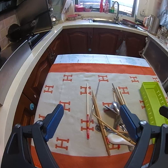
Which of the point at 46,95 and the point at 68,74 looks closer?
the point at 46,95

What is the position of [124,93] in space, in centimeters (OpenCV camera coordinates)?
(18.3, 4.6, 35.1)

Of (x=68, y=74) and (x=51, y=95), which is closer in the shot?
(x=51, y=95)

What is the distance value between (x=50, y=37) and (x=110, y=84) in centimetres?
54.8

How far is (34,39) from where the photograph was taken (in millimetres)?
569

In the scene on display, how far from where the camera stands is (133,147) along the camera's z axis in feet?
0.668

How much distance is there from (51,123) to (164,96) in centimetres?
45.7

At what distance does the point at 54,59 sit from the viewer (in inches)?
27.53

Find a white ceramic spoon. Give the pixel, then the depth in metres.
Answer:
[117,139], 0.222 metres

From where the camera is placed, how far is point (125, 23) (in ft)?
2.865

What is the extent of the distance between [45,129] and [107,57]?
0.536 m

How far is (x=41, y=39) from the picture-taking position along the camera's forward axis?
0.541m

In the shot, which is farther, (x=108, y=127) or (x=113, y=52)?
(x=113, y=52)

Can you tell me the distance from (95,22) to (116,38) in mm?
330

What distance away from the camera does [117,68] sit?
0.452 metres

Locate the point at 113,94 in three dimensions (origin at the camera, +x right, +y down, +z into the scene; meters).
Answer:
(0.128, 0.045, 0.351)

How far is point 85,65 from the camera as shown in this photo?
473 mm

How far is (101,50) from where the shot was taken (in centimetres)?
103.2

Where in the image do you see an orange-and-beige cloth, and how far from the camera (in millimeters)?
(72, 91), 371 millimeters
